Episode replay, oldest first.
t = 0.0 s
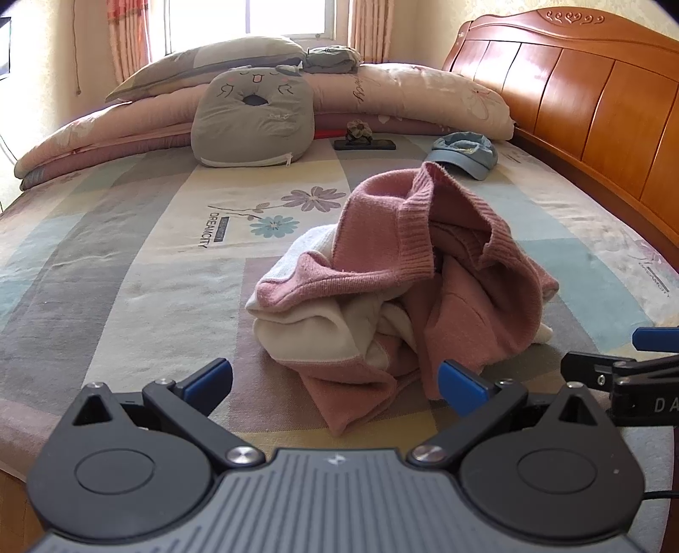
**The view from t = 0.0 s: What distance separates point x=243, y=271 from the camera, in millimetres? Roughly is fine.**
377 mm

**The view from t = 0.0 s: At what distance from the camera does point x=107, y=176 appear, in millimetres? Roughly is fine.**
685 mm

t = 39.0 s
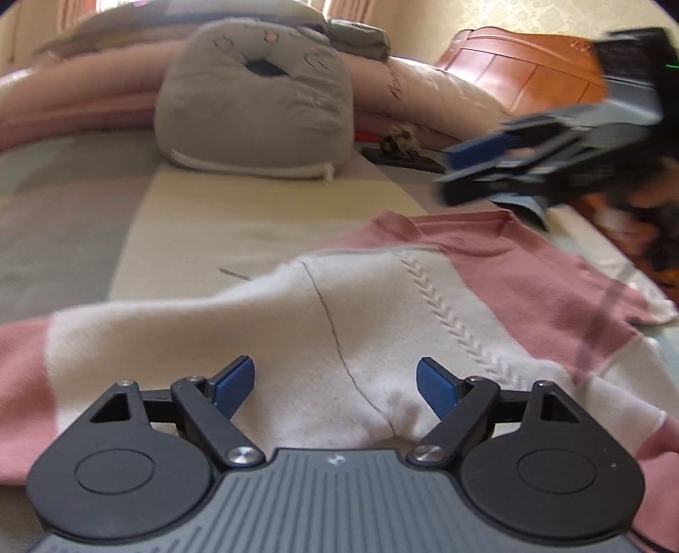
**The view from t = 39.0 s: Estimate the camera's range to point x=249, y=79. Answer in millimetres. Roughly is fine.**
373 mm

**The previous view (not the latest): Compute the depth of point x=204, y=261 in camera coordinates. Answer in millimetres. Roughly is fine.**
390 mm

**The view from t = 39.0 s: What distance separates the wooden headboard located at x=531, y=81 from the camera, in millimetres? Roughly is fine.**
865 mm

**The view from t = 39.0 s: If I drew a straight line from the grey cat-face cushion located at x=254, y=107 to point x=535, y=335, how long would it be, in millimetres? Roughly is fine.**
419 mm

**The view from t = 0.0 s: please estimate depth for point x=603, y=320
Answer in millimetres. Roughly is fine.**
312 mm

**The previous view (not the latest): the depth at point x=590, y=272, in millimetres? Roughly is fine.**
387 mm

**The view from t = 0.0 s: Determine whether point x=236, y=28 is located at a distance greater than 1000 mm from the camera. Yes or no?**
Yes

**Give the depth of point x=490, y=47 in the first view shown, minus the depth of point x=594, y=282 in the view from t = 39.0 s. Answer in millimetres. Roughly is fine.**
686 mm

